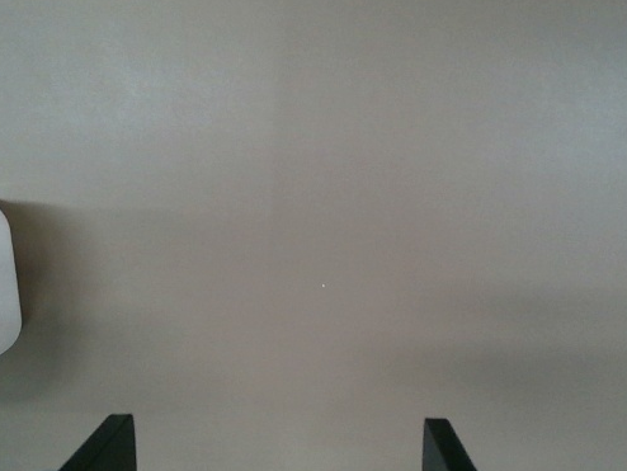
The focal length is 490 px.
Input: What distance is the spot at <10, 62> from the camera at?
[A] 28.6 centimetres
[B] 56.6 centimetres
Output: B
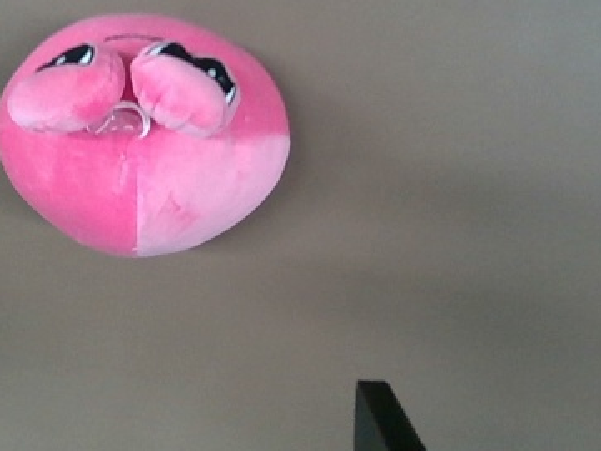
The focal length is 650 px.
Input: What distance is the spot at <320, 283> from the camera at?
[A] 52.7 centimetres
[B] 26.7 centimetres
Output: A
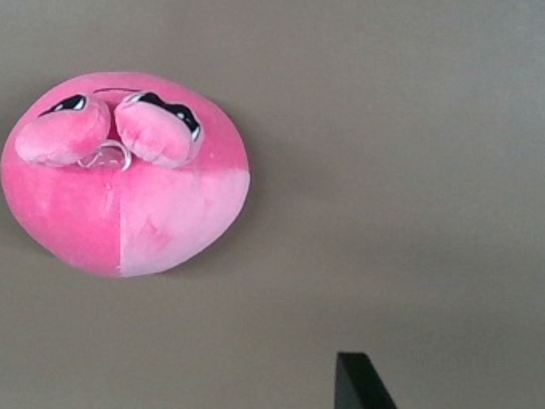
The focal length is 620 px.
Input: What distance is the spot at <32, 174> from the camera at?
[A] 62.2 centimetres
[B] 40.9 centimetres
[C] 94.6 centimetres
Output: B
